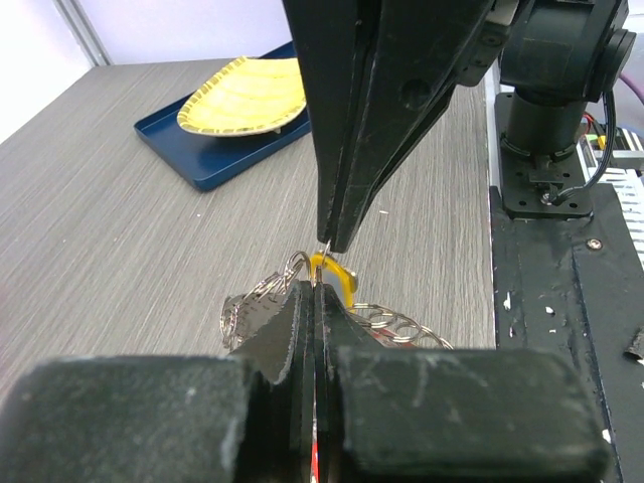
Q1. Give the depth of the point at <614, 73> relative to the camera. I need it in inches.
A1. 11.3 inches.

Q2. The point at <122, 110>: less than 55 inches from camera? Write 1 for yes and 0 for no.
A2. 1

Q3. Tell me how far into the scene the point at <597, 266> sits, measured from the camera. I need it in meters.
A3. 0.300 meters.

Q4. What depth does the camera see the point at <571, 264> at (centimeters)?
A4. 30.8 centimeters.

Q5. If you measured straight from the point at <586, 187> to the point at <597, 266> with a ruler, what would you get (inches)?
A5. 2.5 inches.

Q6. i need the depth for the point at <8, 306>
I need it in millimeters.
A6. 372 millimeters.

